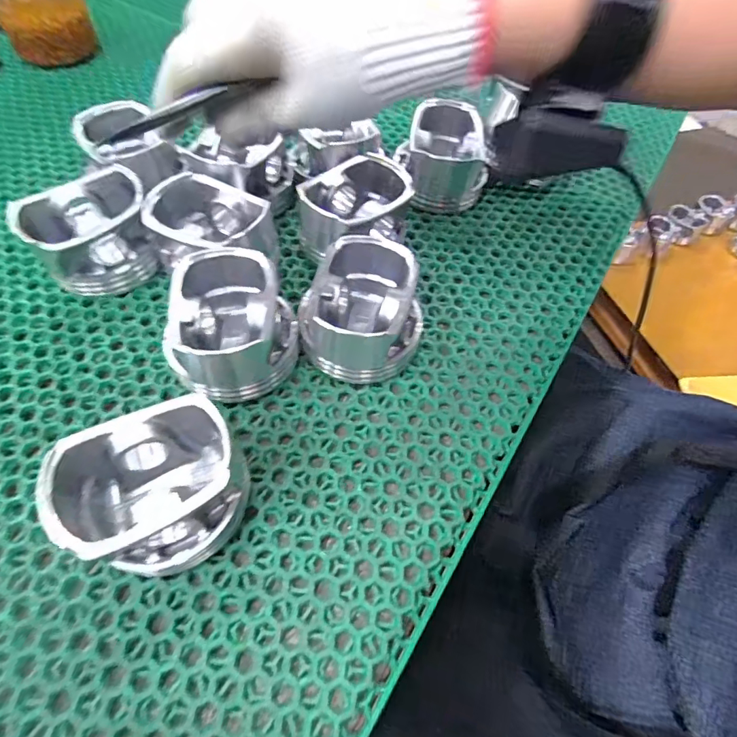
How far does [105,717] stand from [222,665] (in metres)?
0.05

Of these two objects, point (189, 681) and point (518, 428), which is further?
point (518, 428)

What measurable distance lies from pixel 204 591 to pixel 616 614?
253mm

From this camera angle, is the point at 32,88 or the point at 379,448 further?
the point at 32,88

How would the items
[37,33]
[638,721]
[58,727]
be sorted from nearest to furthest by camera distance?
1. [58,727]
2. [638,721]
3. [37,33]

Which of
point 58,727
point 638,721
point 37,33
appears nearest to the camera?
point 58,727

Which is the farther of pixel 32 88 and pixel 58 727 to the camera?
pixel 32 88

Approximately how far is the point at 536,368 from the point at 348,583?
0.559ft

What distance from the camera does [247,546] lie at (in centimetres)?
22.5

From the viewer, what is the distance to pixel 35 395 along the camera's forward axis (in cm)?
25.9

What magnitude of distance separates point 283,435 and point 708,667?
240mm

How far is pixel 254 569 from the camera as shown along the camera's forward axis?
219 millimetres

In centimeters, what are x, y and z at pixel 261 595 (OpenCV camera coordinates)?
(-5.0, 10.6, 21.3)

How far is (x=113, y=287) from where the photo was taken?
11.89 inches

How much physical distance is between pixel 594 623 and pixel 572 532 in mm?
91

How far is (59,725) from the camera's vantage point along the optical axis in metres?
0.18

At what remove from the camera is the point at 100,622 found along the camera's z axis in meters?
0.20

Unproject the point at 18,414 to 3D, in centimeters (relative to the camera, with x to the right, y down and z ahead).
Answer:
(-19.4, 2.5, 25.2)

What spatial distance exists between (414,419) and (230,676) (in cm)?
15.1

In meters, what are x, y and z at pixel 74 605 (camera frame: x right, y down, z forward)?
(-0.132, 0.106, 0.205)

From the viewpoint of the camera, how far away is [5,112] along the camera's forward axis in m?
0.40

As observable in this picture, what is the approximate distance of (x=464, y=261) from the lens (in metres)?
0.34

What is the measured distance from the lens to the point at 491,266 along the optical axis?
0.33 metres
